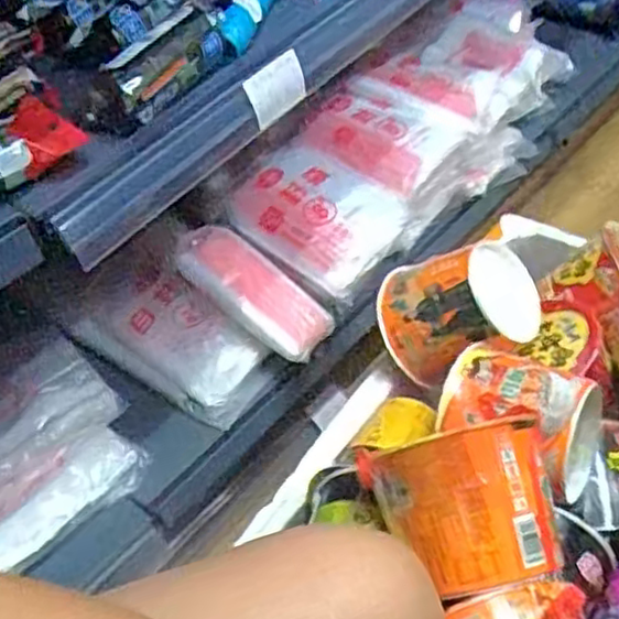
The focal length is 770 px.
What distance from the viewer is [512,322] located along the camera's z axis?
2.416 ft

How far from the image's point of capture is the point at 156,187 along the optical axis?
60.3 cm

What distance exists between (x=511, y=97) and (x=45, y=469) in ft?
2.768

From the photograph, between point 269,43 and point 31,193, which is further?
point 269,43

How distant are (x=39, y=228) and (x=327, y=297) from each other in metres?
0.444

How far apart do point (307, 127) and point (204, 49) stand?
432 millimetres

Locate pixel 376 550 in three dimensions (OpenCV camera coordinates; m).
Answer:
(0.034, 0.126, 0.395)

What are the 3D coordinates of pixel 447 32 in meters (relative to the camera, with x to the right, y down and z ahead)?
(0.216, -0.434, 1.272)

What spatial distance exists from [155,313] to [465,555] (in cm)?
52.1

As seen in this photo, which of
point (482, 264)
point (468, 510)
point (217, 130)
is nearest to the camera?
point (468, 510)

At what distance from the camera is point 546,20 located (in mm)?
1383

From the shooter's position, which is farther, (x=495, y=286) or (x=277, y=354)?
(x=277, y=354)

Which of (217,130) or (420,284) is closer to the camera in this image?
(217,130)

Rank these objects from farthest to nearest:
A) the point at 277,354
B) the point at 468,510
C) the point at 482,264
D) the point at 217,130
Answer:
the point at 277,354, the point at 482,264, the point at 217,130, the point at 468,510

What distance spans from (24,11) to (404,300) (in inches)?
16.72

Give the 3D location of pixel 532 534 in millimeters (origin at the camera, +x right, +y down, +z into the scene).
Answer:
(148, 151, 511)

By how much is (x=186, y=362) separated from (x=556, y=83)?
823 millimetres

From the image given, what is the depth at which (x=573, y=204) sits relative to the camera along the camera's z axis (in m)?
1.422

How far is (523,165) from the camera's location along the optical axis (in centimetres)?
125.3

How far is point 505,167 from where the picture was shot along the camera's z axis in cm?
121.7

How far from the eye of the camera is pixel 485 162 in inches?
45.39

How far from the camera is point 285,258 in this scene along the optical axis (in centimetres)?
92.1

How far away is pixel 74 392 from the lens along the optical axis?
0.807 m
